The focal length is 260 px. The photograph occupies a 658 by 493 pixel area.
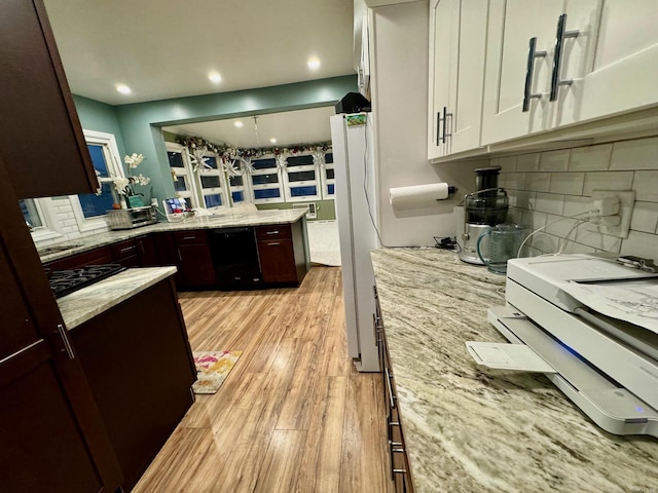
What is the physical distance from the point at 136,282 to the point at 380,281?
3.96ft

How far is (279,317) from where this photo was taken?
8.98 ft

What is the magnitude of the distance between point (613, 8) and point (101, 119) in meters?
4.92

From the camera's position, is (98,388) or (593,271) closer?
(593,271)

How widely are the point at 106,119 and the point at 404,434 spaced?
16.3ft

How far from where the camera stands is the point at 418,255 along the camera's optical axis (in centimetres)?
147

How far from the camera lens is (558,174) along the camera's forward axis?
986 mm

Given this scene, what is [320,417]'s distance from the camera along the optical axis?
1.55 meters

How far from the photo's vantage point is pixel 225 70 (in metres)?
2.94

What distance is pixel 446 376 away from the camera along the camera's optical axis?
0.61 metres

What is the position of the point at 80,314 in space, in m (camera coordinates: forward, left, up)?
(1.00, 0.95, -0.26)

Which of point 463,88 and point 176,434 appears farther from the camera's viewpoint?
point 176,434

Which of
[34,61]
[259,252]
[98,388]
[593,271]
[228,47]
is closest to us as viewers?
[593,271]

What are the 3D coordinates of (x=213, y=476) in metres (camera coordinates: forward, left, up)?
(1.29, 0.57, -1.13)

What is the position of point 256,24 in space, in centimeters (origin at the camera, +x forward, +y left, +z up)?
(219, 61, 186)

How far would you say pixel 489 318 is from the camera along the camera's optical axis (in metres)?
0.78

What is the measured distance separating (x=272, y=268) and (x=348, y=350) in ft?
5.51

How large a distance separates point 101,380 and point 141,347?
0.72ft

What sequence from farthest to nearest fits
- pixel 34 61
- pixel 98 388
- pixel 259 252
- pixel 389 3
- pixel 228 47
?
pixel 259 252
pixel 228 47
pixel 389 3
pixel 98 388
pixel 34 61

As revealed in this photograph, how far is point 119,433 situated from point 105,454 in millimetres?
138

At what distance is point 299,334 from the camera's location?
7.93ft

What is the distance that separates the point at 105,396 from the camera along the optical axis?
1.13 m

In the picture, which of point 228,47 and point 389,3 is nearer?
point 389,3
